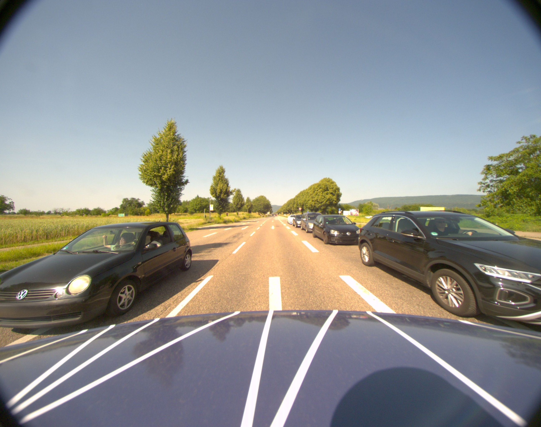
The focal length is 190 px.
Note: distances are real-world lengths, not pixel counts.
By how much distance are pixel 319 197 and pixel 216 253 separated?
238 feet

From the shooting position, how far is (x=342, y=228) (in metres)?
9.23

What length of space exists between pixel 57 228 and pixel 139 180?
6888mm

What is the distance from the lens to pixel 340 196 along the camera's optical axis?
259ft

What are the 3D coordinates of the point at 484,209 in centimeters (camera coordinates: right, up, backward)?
(2585, 73, -2307)

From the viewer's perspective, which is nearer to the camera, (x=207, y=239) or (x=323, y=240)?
(x=323, y=240)

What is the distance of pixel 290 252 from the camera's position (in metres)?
8.25

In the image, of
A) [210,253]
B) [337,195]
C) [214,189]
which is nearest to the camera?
[210,253]

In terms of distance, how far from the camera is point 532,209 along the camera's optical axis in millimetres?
19996

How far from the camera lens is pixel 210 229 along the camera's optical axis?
2166 cm

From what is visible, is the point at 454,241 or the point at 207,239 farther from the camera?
the point at 207,239

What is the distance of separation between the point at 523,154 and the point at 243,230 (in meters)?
30.7

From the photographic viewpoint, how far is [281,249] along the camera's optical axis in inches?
349

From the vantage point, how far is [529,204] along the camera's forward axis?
20.3 meters

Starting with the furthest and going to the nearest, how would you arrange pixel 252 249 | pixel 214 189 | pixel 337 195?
pixel 337 195
pixel 214 189
pixel 252 249

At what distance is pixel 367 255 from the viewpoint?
527 centimetres

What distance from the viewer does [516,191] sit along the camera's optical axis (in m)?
20.2

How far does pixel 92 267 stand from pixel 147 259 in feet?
2.50

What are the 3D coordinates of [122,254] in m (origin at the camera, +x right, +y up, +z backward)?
(-2.95, -0.77, -3.75)

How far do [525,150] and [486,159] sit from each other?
2.97 m

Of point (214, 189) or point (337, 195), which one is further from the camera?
point (337, 195)

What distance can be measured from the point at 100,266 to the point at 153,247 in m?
1.26

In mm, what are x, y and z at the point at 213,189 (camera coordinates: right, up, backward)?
(-11324, 5000, -36883)
